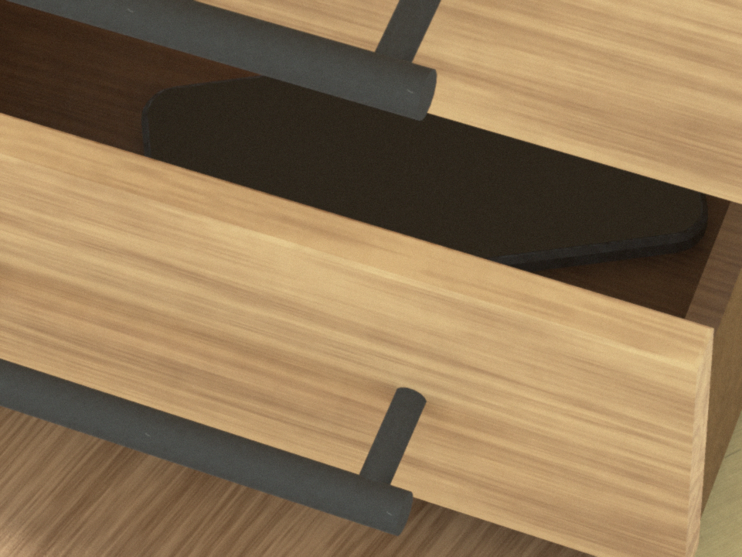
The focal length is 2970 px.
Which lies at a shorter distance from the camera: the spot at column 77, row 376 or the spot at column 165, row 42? spot at column 165, row 42
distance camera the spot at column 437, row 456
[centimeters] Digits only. 73.7
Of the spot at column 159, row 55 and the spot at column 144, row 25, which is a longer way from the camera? spot at column 159, row 55
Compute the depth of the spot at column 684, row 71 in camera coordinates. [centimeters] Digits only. 61.6
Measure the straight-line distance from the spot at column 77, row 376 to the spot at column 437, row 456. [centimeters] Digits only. 10.4
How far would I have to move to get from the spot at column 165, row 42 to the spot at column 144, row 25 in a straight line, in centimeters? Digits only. 0.6
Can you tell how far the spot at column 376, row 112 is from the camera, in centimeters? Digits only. 81.4
